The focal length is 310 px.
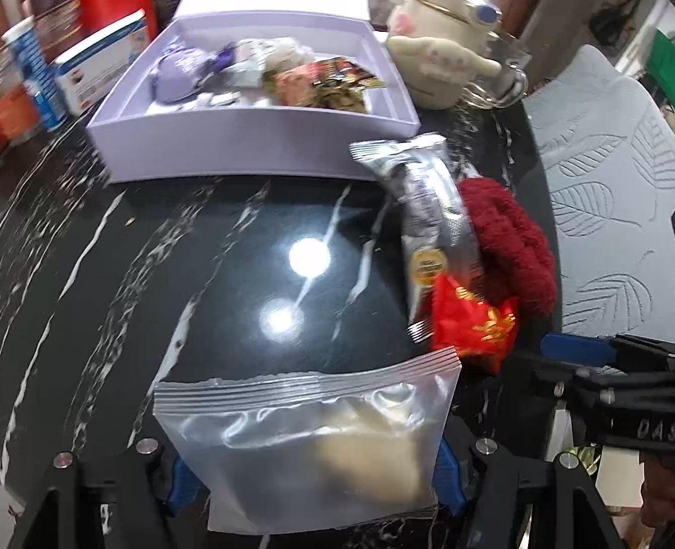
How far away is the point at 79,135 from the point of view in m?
0.203

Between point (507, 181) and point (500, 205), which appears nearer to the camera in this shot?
point (500, 205)

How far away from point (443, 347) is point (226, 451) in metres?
0.129

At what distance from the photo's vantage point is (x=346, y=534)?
12.4 centimetres

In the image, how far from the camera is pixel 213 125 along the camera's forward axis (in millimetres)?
165

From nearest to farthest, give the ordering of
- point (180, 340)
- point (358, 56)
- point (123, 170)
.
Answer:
point (180, 340) → point (123, 170) → point (358, 56)

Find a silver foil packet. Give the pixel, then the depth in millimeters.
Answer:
[431, 213], 162 millimeters

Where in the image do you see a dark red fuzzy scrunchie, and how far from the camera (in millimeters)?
[511, 242], 162 millimeters

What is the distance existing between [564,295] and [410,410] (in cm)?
32.6

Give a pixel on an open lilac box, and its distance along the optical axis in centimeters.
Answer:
(254,136), 17.8 centimeters

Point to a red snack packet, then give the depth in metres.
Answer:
(473, 320), 0.159 metres

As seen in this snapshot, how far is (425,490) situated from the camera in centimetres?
8.1

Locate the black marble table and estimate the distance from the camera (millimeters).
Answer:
(138, 272), 163 millimeters

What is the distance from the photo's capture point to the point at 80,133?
20.5 centimetres

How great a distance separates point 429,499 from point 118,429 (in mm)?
158

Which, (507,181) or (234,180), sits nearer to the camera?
(234,180)

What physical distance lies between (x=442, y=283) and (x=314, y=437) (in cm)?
11.8

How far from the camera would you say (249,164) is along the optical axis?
20.0 cm

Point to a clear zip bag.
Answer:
[315, 440]

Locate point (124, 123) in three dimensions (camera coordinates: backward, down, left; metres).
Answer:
(-0.145, -0.100, 0.130)

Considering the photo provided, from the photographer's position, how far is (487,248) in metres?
0.165

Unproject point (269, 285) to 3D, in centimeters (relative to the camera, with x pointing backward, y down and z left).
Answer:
(-17.7, 0.6, 3.9)

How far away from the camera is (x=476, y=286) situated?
0.566ft
